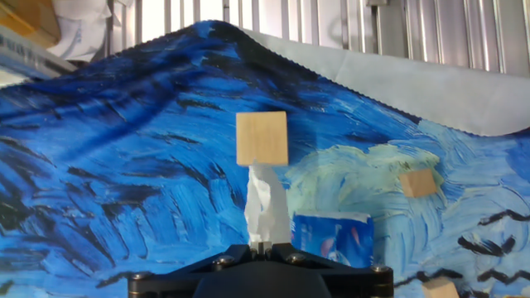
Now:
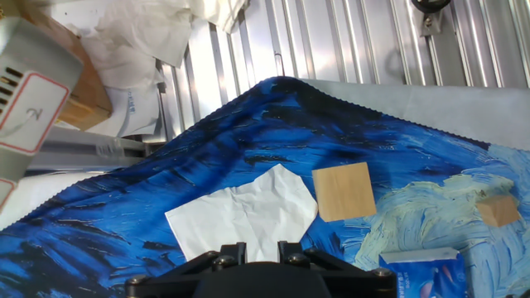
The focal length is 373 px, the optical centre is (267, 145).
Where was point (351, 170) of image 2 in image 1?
[270, 117]
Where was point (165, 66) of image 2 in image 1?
[116, 4]
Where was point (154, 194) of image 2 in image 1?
[86, 124]
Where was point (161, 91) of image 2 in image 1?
[109, 27]
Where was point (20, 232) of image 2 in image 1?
out of view
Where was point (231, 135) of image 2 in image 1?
[169, 77]
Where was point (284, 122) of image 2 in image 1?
[221, 71]
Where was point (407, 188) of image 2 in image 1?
[331, 150]
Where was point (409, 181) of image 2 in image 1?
[334, 144]
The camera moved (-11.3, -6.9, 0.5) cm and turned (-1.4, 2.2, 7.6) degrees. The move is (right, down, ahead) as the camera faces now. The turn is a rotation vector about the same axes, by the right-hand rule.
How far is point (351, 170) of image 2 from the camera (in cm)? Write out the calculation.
Same point in image 1: (270, 117)
Lens distortion: small
Corrected for the turn = (270, 117) rotated by (1.4, -2.2, -7.6) degrees = (251, 109)
Disparity in x = 251 - 351 = -100 px
Pixels from centre = 251 - 267 = -16 px
Depth = (focal length * move right - pixels from centre * move ahead) / disparity = (373 * (-11.3) - (-16) * 0.5) / (-100) = (-4214.9 - (-8)) / (-100) = -4206.9 / (-100) = 42.1 cm
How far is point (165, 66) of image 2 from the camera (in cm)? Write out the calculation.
Same point in image 1: (116, 4)
Lens distortion: small
Corrected for the turn = (116, 4) rotated by (1.4, -2.2, -7.6) degrees = (79, 14)
Disparity in x = 79 - 165 = -86 px
Pixels from centre = 79 - 267 = -188 px
Depth = (focal length * move right - pixels from centre * move ahead) / disparity = (373 * (-11.3) - (-188) * 0.5) / (-86) = (-4214.9 - (-94)) / (-86) = -4120.9 / (-86) = 47.9 cm
